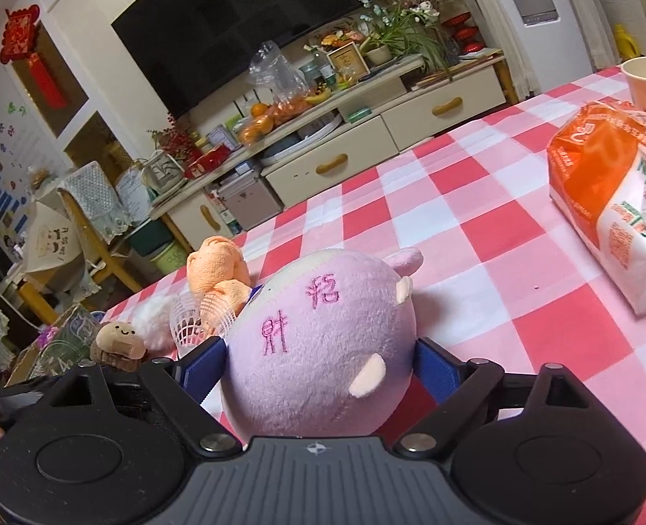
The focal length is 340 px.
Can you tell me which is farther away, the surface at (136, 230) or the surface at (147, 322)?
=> the surface at (136, 230)
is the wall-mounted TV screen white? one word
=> Black
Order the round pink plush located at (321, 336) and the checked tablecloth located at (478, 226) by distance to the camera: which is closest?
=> the round pink plush
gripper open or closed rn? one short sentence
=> It's open, with the jaws spread around a plush toy.
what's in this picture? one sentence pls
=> A gripper with blue-padded jaws is around a round pinkish-purple plush on a red and white checked tablecloth, with an orange and white bag to the right and a TV above a cluttered cabinet behind.
